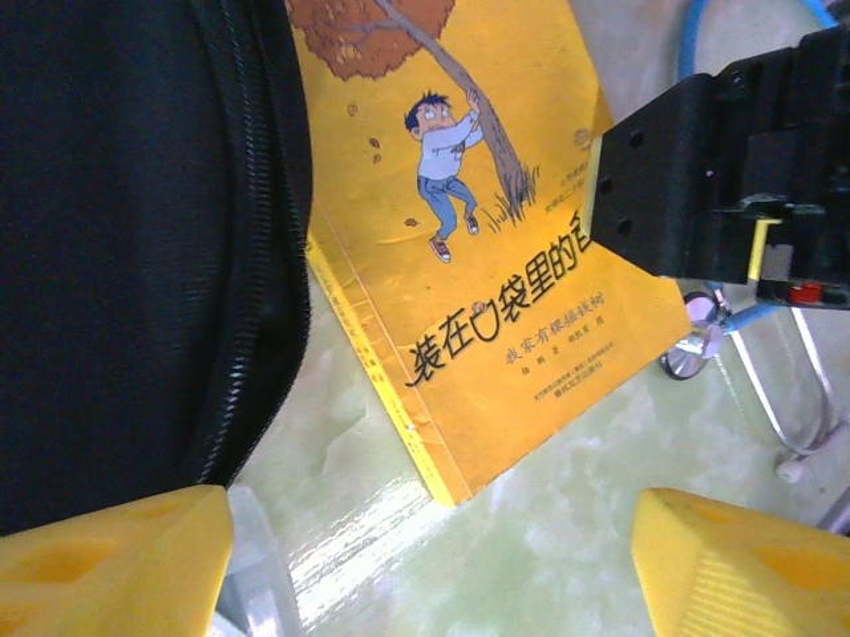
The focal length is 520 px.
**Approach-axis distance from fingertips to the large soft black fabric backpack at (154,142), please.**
4.5 centimeters

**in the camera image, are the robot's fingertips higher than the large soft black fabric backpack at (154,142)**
No

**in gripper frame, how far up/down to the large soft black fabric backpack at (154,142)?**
Up by 5.1 centimeters

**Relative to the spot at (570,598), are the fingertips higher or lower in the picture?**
Higher

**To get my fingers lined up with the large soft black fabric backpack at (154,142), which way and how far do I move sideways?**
Left by 6.0 centimeters

